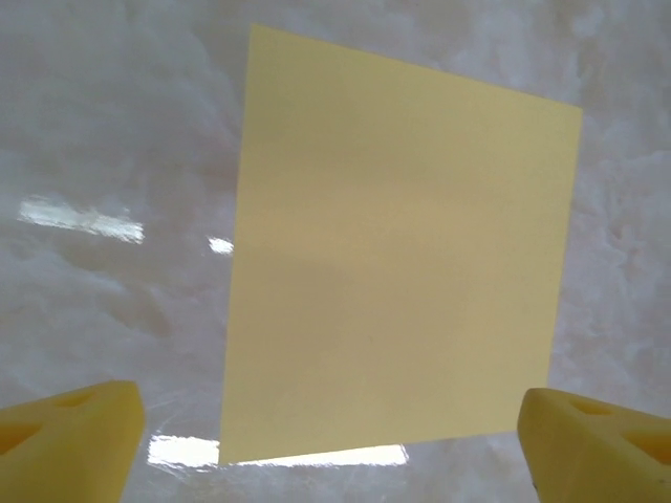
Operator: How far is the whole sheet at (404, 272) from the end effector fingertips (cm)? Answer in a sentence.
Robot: The whole sheet at (404, 272) is 12 cm away.
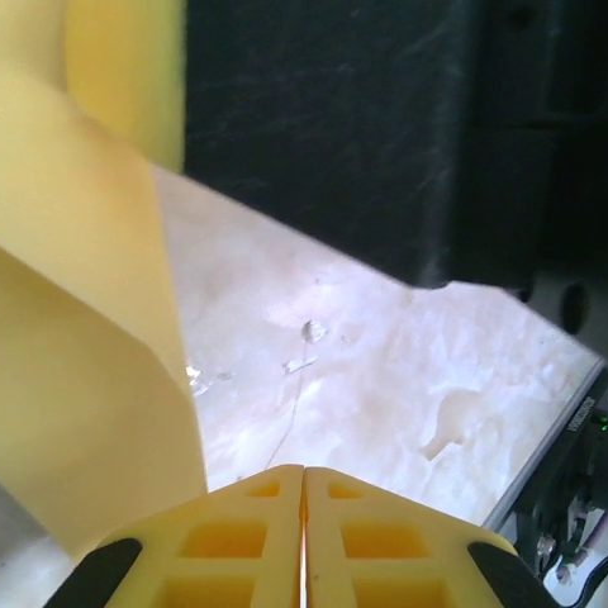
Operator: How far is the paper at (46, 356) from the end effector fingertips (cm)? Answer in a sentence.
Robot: The paper at (46, 356) is 5 cm away.
